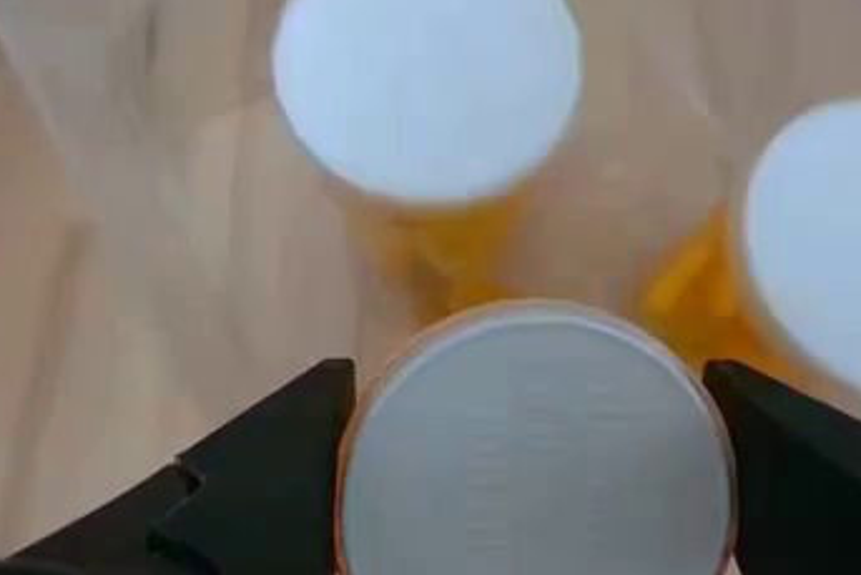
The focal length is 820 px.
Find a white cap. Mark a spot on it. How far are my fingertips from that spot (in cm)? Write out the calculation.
Where the fingertips would meet: pixel (544, 388), depth ≈ 10.9 cm
White cap: pixel (535, 485), depth ≈ 9.5 cm
Forward = object depth - fingertip depth = 9.5 - 10.9 = -1.4 cm
Right of the fingertips ≈ -0.2 cm
Down from the fingertips ≈ 0.9 cm
Total distance = sqrt(forward^2 + right^2 + down^2) = sqrt((-1.4)^2 + (-0.2)^2 + 0.9^2) = 1.7 cm
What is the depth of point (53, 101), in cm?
19.0
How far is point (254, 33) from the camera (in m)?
0.198
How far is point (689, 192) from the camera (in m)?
0.193
